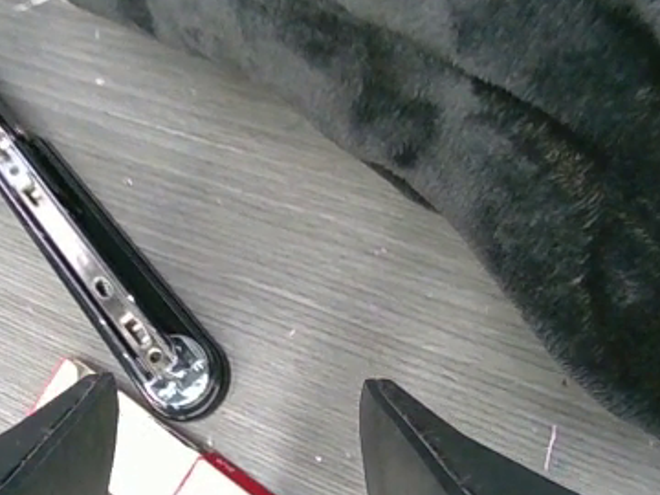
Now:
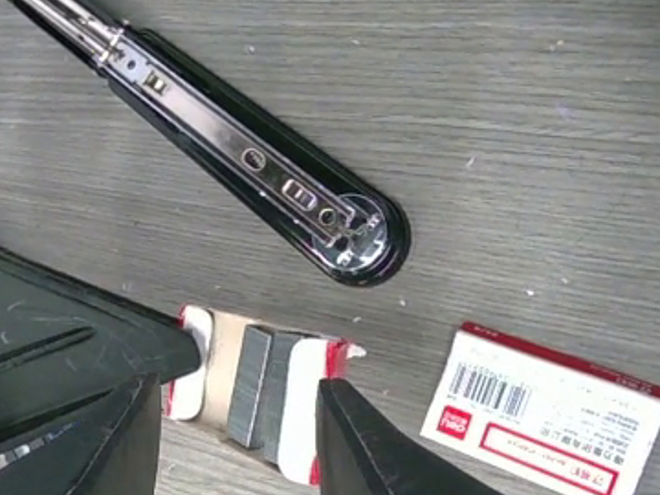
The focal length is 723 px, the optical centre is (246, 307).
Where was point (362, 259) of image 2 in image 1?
[182, 396]
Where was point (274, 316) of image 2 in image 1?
hidden
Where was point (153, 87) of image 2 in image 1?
[29, 195]
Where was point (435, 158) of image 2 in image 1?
[264, 321]
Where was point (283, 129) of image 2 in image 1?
[139, 262]
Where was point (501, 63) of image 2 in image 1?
[333, 254]
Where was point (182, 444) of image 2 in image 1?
out of view
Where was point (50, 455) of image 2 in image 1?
on the gripper
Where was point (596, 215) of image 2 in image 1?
hidden
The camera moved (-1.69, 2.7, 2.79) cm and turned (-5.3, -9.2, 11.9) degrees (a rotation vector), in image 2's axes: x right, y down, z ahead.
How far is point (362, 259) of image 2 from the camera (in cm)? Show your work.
Same point in image 1: (182, 396)
Lens distortion: small
Without the rotation = (182, 396) rotated by (5.3, 9.2, -11.9) degrees = (310, 328)
Parallax in y = 328 − 259 = 69 px
Pixels from centre = 328 − 307 = 21 px
Depth = (focal length × move down − pixels from centre × move ahead) ÷ parallax = (723 × 2.7 − 21 × 2.79) ÷ 69 = (1952.1 − 58.59) ÷ 69 = 1893.51 ÷ 69 = 27.4 cm
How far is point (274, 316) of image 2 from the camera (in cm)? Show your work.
Same point in image 1: hidden, so can't triangulate
Depth ≈ 29.1 cm
